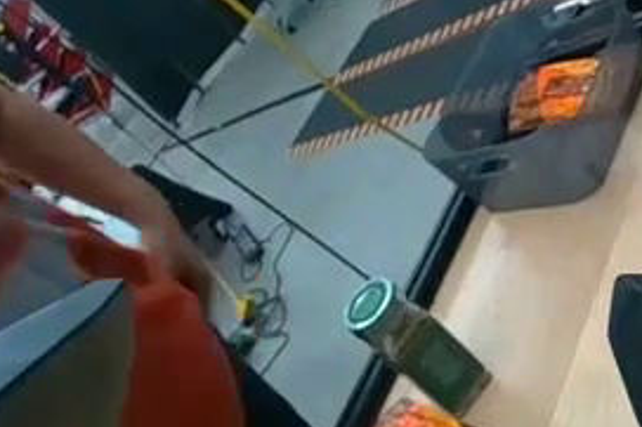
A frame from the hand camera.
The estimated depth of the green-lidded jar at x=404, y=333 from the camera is 51.3 cm.
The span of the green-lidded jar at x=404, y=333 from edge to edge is 4.1 cm.
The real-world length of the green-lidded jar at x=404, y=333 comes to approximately 11.3 cm.
